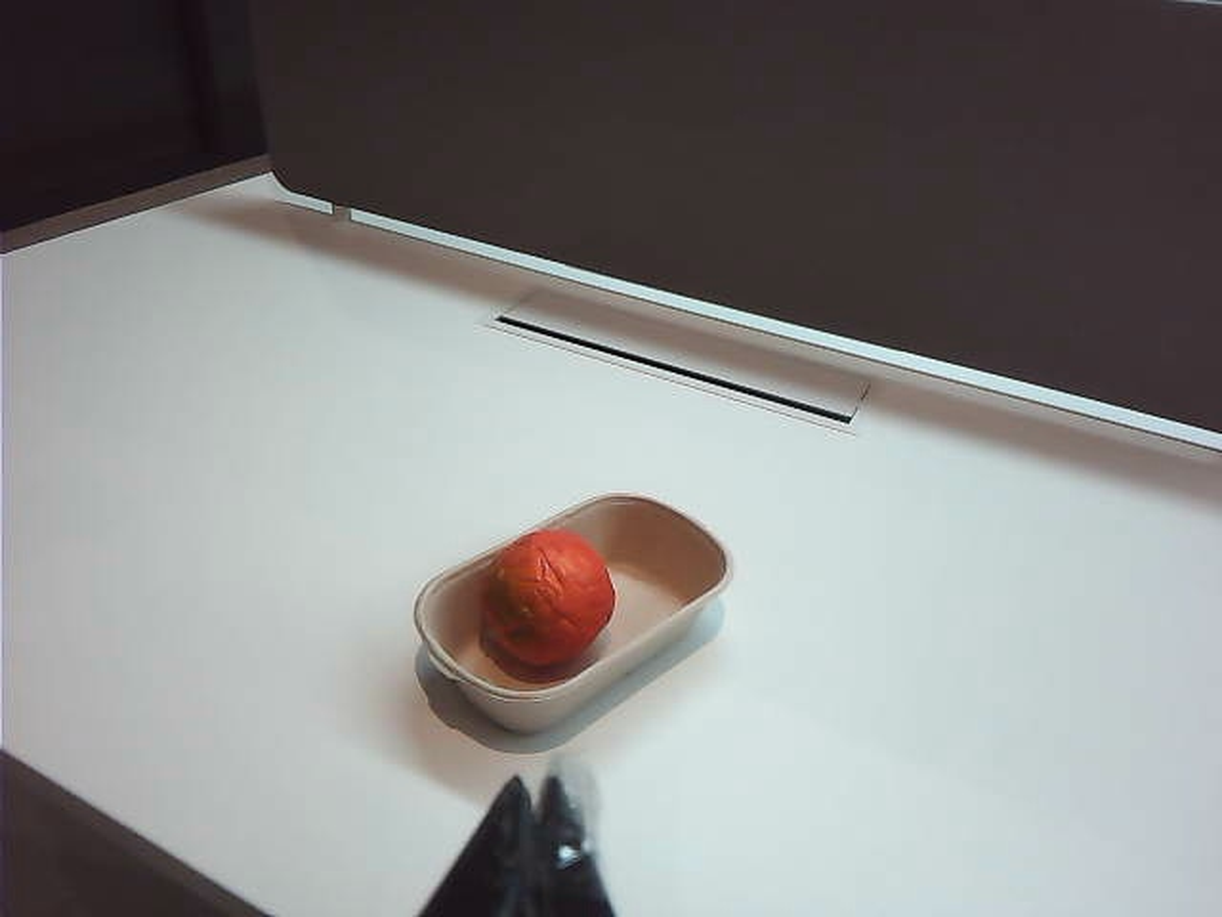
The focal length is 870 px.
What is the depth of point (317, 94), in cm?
98.9
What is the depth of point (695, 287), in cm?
90.0
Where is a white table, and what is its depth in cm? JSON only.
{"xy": [231, 480], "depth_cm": 63.2}
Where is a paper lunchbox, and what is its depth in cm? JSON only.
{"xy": [673, 537], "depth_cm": 56.0}
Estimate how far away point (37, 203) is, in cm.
229.1
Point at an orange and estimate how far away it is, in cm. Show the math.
Position in the image: (548, 598)
Edge pixels: (482, 605), (615, 605)
Size in pixels = 615 - 482 = 133 px
Physical size ≈ 7.4 cm
Distance = focal length * physical size / size in pixels = 870 * 7.4 / 133 = 48.4 cm
